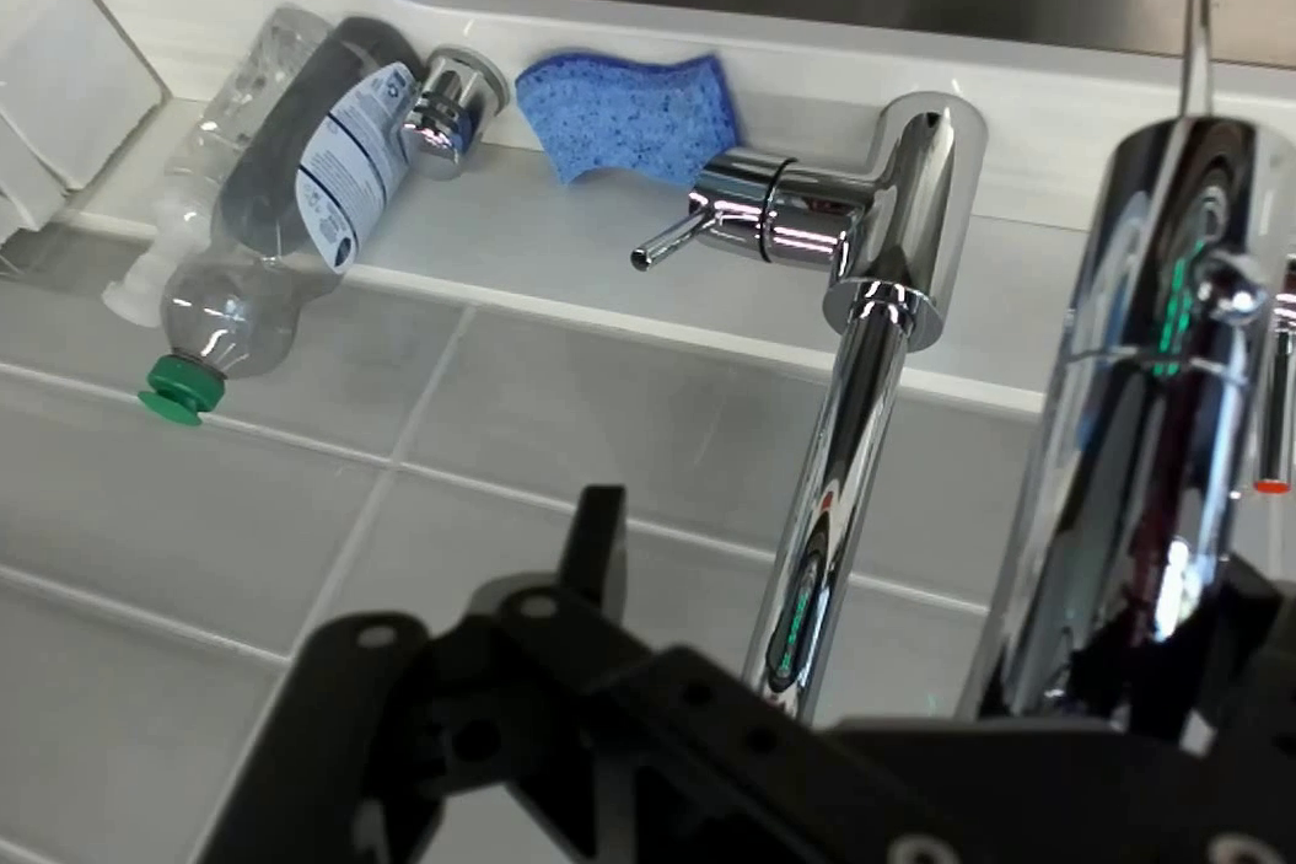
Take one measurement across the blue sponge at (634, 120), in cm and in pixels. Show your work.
Real size ≈ 11.0 cm
Edges: (526, 118), (736, 122)
Size in the image = √((736 − 526)² + (122 − 118)²) = 210 px
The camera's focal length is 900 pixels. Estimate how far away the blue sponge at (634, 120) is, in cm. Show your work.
Depth = focal length × real size ÷ size in the image = 900 × 11.0 ÷ 210 = 47.1 cm
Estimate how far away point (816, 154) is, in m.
0.465
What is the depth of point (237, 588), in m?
0.428
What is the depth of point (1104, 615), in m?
0.125
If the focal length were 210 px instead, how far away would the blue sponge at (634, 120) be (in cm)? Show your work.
Depth = focal length × real size ÷ size in the image = 210 × 11.0 ÷ 210 = 11.0 cm
